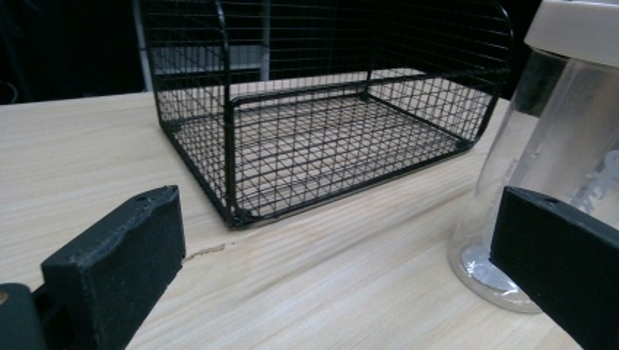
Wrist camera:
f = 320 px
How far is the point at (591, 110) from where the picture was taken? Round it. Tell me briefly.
13 centimetres or so.
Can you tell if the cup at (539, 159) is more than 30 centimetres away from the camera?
no
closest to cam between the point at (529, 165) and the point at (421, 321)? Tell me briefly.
The point at (529, 165) is the nearer one.
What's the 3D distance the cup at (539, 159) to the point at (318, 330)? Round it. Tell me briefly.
It's about 15 centimetres.
